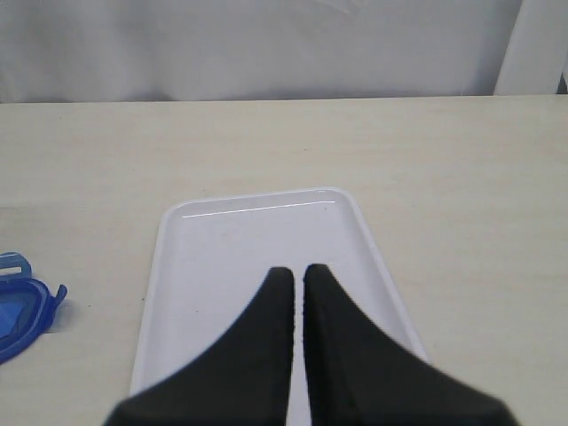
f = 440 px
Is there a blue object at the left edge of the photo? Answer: Yes, a blue object is partly in view at the left edge.
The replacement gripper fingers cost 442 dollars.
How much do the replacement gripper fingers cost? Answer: The replacement gripper fingers cost 442 dollars.
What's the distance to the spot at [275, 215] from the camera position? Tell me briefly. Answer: Around 43.6 cm.
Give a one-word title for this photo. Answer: Tabletop
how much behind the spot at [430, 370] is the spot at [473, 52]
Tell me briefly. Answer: Approximately 54.6 cm.
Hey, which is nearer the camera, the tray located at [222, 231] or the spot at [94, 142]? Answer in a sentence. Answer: The tray located at [222, 231] is in front.
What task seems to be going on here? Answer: A gripper seems to be poised over a table, perhaps getting ready to pick something up or put it down.
